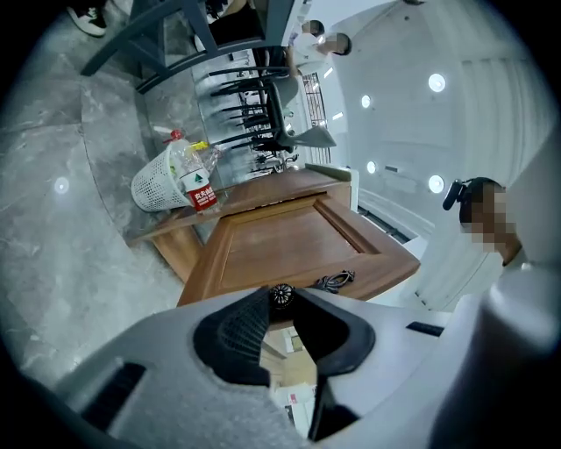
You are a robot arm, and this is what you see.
Q1. Now find how far the surface at (390, 130) is from the surface at (184, 166). Use inches. Just the number.
A1. 263.9

Q2. Say the depth of the surface at (320, 135). Use inches. Just the number.
A2. 29.9

Q3. Camera distance of the surface at (397, 225) (inches)? Just the number.
A3. 153.8

Q4. Could you tell me how far apart the surface at (320, 135) and the surface at (397, 225) really are (inches)? Just the number.
A4. 203.4

Q5. Camera-to-surface at (323, 188) range (inches)? Just the number.
A5. 12.3

Q6. How far off is the surface at (387, 189) from whoever took this picture (inches)? Just the number.
A6. 186.2

Q7. What is the distance between the camera and the surface at (323, 140) (inches)? Just the number.
A7. 31.6

Q8. Tell me whether the surface at (184, 166) is closer to the camera than the surface at (390, 130). Return a boolean.
A8. True

